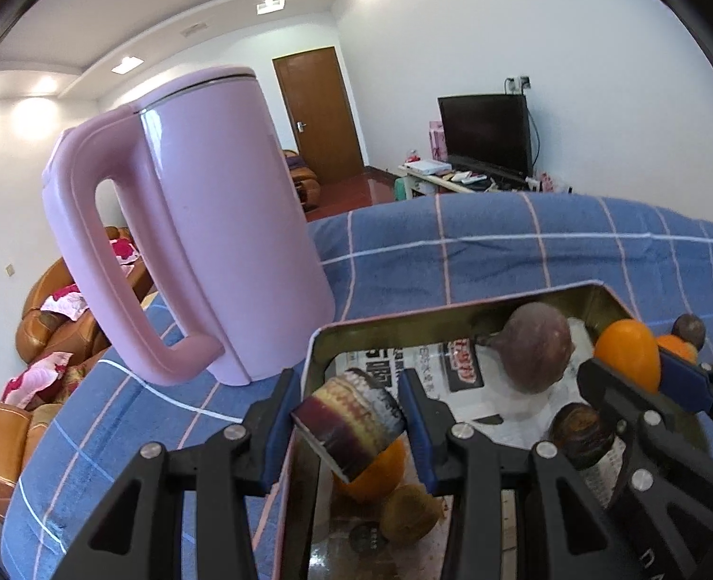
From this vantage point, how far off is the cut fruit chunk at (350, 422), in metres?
0.082 metres

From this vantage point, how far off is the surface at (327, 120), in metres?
3.545 metres

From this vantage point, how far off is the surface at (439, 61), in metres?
1.584 metres

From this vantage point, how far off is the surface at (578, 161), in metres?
0.974 metres

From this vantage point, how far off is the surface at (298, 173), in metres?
2.903 metres

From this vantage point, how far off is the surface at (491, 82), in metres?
1.268 metres

